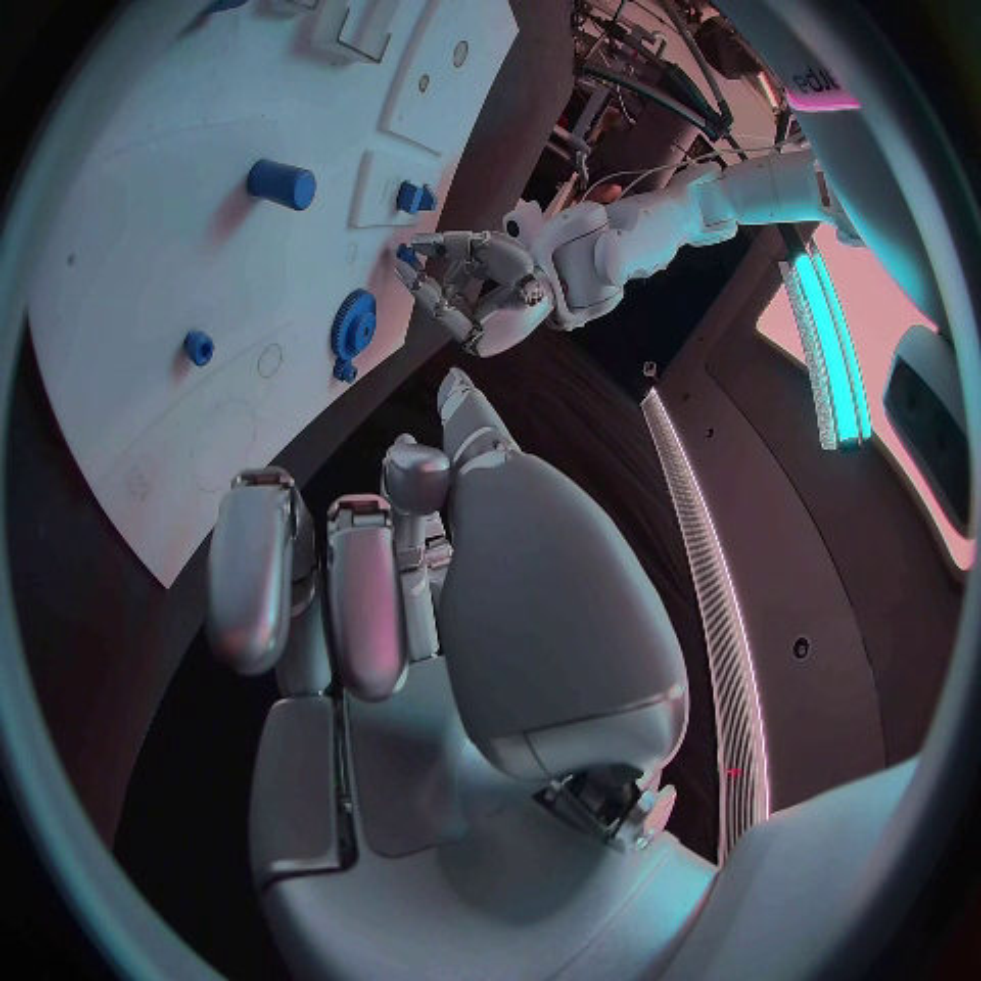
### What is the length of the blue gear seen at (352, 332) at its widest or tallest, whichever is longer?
0.078 m.

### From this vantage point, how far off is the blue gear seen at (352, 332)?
0.233 m.

